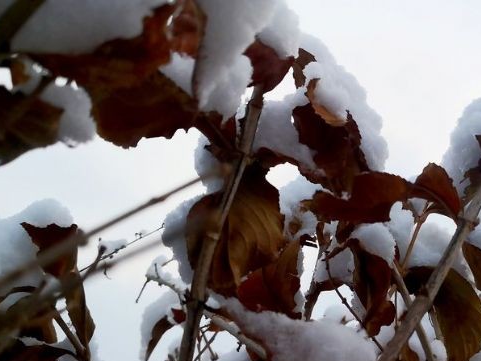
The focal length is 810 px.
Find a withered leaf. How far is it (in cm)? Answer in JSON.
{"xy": [239, 231], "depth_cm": 36.8}
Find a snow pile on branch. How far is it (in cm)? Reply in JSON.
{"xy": [308, 348], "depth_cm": 36.2}
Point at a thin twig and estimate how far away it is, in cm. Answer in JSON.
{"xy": [206, 263], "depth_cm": 34.8}
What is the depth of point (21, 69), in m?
0.269
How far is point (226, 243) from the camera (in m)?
0.366
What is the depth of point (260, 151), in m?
0.375
